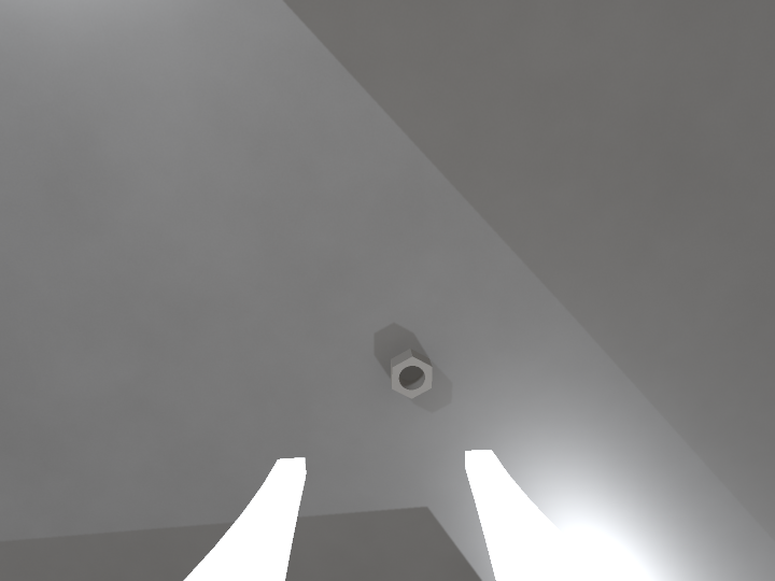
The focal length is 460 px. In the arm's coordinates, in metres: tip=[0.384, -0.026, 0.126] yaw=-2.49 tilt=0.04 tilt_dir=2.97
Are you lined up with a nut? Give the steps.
Nut: at (411, 384)
Where the gripper would land: (373, 319)
Offset right in the image ≈ 0.017 m
Offset up in the image ≈ -0.033 m
Image right, in the arm's axes = (cos(yaw), sin(yaw)) = (cos(-2.49), sin(-2.49)) = (-0.795, -0.606)
Image up, in the arm's axes = (-sin(yaw), cos(yaw)) = (0.606, -0.795)
Move = offset right × image right + offset up × image up = 0.017 × (-0.795, -0.606) + (-0.033) × (0.606, -0.795) = (-0.034, 0.016) m
New position = tip + move = (0.384, -0.026) + (-0.034, 0.016) = (0.350, -0.010) m
Length of the move = √((-0.034)² + 0.016²) = 0.038 m
Lined up (within 0.02 m)? 0.038 ≥ 0.02, so no
